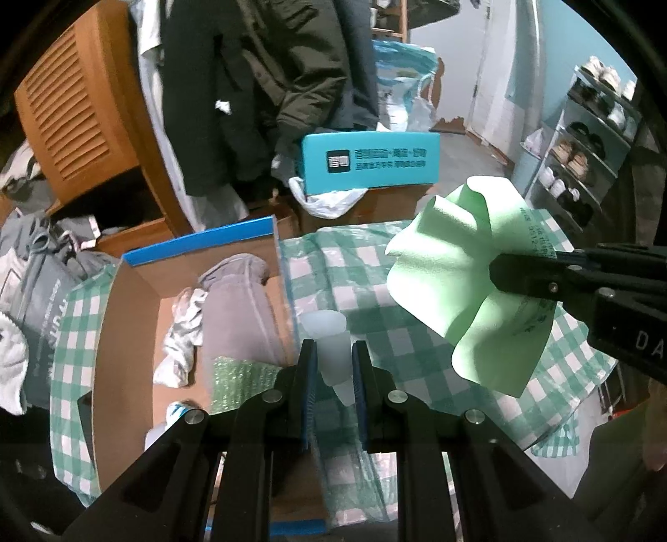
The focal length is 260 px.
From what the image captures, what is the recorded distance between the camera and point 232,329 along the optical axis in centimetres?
26.7

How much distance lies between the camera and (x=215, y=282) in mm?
295

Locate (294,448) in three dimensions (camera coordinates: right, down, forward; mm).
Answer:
(-11, 51, 66)

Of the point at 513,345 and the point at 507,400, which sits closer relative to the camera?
the point at 513,345

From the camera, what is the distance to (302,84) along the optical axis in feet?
1.347

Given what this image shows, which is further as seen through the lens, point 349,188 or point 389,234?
point 349,188

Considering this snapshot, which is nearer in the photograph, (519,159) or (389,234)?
(389,234)

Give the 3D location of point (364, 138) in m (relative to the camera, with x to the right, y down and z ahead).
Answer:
(0.069, -0.308, 0.486)

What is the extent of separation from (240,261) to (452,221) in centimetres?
25.3

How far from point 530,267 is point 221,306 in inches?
11.41

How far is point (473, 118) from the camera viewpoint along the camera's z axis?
1401 mm

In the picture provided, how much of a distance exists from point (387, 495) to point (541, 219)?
611mm

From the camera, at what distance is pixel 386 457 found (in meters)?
0.220

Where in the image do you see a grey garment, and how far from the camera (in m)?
(242, 300), 0.283 m

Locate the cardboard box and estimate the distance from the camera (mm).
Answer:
[138, 292], 281 mm

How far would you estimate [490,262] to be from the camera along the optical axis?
0.382ft

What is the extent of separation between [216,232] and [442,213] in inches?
9.75

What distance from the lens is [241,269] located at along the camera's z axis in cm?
29.9

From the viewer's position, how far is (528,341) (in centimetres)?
10.7
